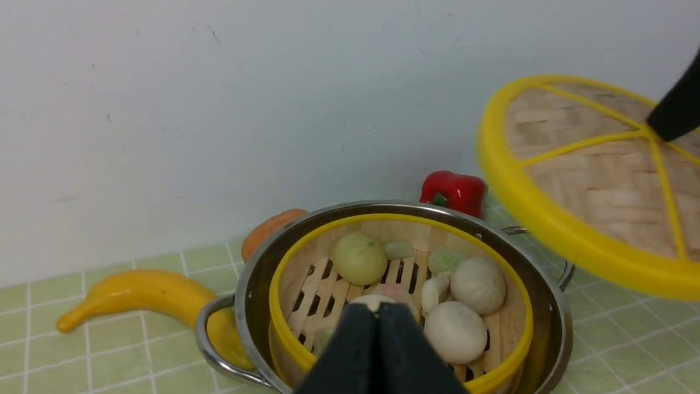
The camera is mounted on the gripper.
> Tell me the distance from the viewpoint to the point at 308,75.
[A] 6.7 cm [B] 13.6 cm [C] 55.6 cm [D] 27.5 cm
C
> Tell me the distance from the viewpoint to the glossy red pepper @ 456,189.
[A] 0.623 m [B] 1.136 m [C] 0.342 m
A
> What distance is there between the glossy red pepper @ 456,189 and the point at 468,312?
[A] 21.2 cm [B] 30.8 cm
A
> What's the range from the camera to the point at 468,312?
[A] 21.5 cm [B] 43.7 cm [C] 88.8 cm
B
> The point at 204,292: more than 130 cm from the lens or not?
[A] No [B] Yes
A
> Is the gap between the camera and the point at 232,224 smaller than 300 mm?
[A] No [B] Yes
A
